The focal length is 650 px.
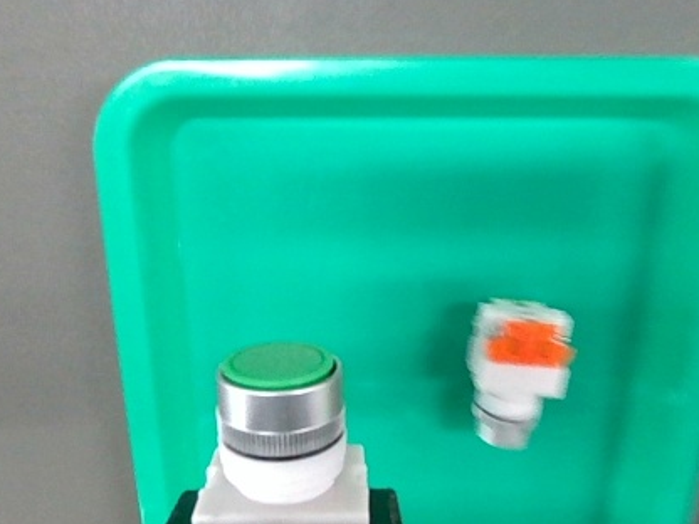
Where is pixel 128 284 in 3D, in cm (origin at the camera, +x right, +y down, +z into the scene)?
(-9.3, 1.0, 27.2)

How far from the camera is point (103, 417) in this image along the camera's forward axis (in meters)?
0.323

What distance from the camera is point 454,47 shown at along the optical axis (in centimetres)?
27.3

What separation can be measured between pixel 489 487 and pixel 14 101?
0.290 meters

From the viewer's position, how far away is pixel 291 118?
11.06 inches

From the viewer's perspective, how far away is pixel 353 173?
287 millimetres

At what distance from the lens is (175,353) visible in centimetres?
30.3

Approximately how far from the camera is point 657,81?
25.2cm

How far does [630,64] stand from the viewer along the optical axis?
25.1 cm

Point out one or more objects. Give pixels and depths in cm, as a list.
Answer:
- green tray (662, 153): 28.1 cm

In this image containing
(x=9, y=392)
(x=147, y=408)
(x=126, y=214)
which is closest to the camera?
(x=126, y=214)

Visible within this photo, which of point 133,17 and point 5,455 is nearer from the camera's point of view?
point 133,17

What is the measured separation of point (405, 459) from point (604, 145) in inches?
6.90

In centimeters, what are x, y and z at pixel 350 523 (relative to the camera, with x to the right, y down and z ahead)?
(0.0, 5.4, 13.1)

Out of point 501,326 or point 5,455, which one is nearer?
point 501,326

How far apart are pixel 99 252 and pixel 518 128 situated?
194 millimetres

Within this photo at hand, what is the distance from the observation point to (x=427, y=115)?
0.278 m

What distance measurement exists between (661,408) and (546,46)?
0.168m
